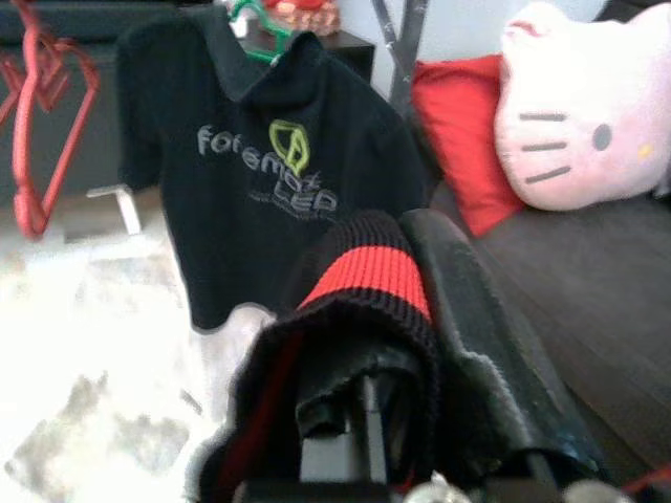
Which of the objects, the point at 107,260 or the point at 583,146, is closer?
the point at 583,146

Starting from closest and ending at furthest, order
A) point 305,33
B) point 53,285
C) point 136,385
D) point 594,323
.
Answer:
1. point 305,33
2. point 594,323
3. point 136,385
4. point 53,285

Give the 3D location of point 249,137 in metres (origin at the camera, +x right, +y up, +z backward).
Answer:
(-0.119, 0.148, -0.567)

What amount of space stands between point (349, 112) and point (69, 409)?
887mm

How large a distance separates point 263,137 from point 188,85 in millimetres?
114

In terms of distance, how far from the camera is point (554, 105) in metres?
0.746

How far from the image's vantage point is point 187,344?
1.063 meters

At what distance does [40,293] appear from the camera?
116.0 centimetres

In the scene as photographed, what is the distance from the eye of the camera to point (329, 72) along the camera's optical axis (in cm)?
48.1

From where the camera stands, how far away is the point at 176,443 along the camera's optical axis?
2.864 ft

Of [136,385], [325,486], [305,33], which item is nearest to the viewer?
[325,486]

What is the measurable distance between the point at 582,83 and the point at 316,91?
1.769ft

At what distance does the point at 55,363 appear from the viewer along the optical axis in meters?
0.999

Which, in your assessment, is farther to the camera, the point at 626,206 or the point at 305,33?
the point at 626,206

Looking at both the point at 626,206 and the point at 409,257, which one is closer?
the point at 409,257

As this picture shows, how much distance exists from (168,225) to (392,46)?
0.445 meters

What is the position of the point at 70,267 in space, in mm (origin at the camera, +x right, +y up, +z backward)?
(-790, -56, -1245)

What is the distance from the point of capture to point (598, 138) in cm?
75.6

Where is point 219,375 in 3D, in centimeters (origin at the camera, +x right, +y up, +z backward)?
(-28.0, -30.0, -100.2)

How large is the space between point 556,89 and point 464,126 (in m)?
0.169

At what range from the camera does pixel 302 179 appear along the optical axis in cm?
57.4

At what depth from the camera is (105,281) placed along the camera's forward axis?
121.0 cm

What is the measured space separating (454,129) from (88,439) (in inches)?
38.53
